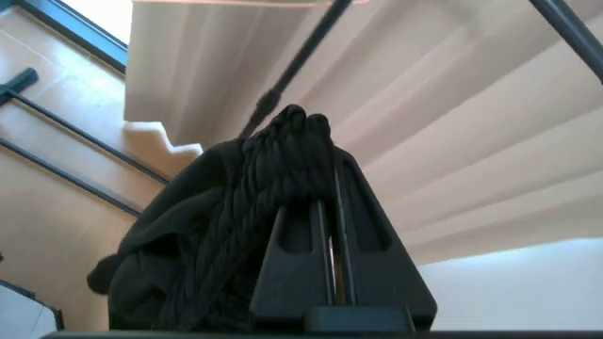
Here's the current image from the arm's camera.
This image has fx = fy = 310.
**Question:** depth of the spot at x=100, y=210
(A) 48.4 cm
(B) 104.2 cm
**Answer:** B

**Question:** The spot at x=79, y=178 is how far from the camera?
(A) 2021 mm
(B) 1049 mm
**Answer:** B

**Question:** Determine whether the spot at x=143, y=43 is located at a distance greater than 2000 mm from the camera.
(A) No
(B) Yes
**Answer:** A

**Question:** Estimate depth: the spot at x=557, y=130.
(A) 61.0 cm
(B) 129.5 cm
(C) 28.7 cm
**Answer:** A

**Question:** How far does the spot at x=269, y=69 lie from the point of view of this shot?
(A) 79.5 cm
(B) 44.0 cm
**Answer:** A

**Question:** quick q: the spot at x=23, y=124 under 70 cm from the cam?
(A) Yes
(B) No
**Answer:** B

